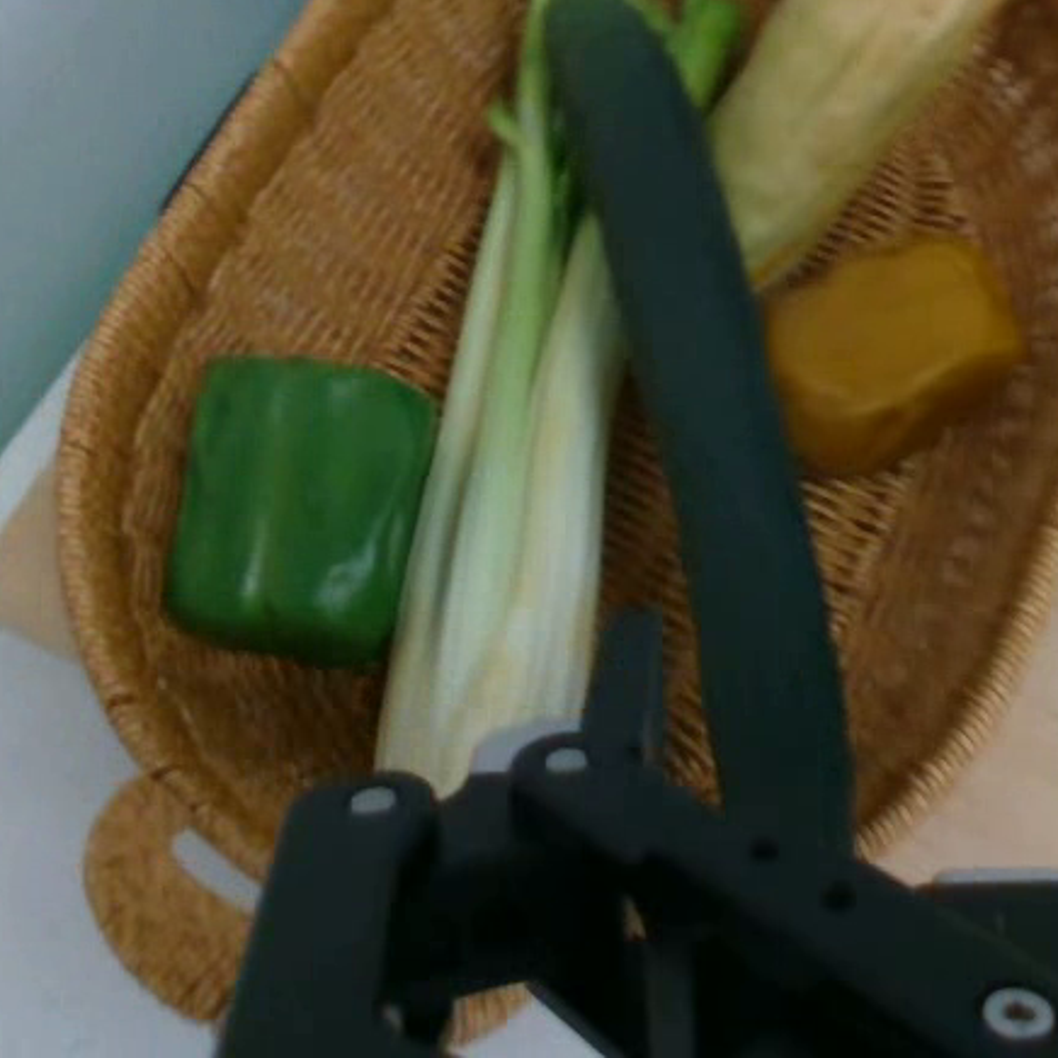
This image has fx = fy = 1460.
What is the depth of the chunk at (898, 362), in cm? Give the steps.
Actual size ~ 6.1 cm
Edges: (848, 261), (937, 439)
Apparent size = sqrt((937 - 848)**2 + (439 - 261)**2) = 199 px
Distance from the camera = focal length * actual size / apparent size = 1460 * 6.1 / 199 = 44.8 cm
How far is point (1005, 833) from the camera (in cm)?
43.1
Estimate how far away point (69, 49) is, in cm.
58.5
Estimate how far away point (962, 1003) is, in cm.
9.5
